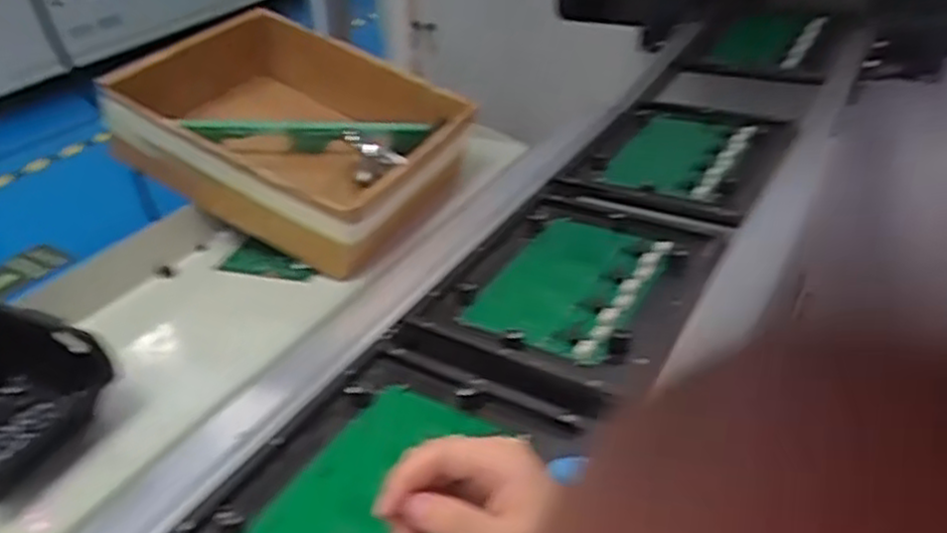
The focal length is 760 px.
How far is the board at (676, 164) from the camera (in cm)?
87.3
